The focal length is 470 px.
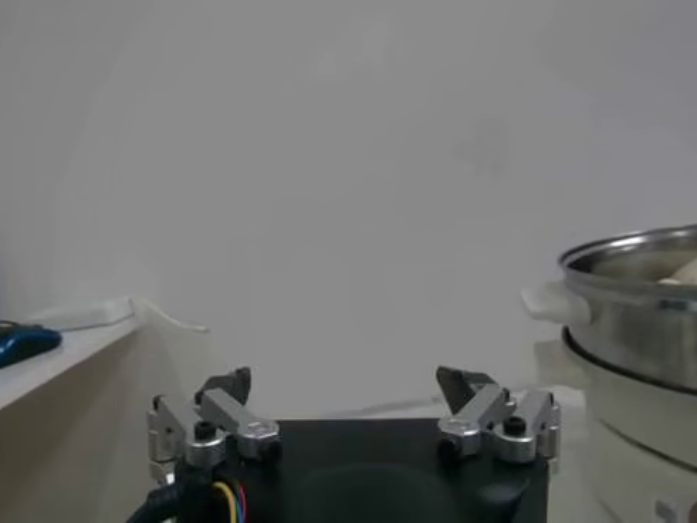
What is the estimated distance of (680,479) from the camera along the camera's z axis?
1.091 ft

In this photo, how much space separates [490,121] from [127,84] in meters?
0.516

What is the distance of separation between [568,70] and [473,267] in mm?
292

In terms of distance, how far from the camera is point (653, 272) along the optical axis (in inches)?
19.89

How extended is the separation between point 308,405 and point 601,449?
0.409 metres

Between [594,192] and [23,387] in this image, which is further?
[594,192]

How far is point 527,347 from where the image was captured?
0.691 m

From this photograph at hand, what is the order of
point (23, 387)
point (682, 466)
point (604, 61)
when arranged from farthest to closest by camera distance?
1. point (604, 61)
2. point (23, 387)
3. point (682, 466)

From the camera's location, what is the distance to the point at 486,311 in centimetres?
68.4

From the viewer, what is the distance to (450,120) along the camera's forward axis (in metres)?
0.652

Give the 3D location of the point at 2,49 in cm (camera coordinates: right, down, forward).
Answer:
(-50.5, -30.9, 64.7)

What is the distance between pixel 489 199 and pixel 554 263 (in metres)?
0.130

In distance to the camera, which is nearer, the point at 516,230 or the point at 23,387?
the point at 23,387

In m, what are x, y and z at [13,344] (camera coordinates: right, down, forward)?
(-0.355, 0.088, 0.468)

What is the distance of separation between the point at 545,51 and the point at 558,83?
0.147 ft

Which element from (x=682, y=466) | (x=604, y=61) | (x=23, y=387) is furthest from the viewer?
(x=604, y=61)

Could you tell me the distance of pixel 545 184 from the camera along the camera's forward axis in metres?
0.661

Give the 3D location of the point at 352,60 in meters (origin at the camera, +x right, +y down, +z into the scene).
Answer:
(0.005, -0.276, 0.644)

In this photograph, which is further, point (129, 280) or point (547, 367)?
point (129, 280)

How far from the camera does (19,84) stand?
0.652 metres

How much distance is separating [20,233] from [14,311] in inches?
4.77

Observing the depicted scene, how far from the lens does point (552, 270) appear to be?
676 mm

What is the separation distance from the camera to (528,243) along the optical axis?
67.1 cm
